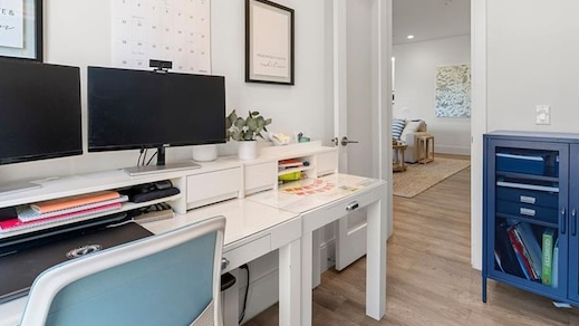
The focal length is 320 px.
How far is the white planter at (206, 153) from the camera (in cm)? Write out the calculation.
Edges: (192, 153), (217, 153)
Real size: about 12.0 cm
Size in the image = 217 - 192 = 25 px
Depth = focal length * real size / size in the image = 320 * 12.0 / 25 = 153.6 cm
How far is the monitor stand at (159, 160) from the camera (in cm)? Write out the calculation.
Edges: (124, 170), (196, 163)
Real size: about 28.9 cm
Size in the image = sqrt((196 - 124)^2 + (170 - 163)^2) = 72 px
Depth = focal length * real size / size in the image = 320 * 28.9 / 72 = 128.4 cm
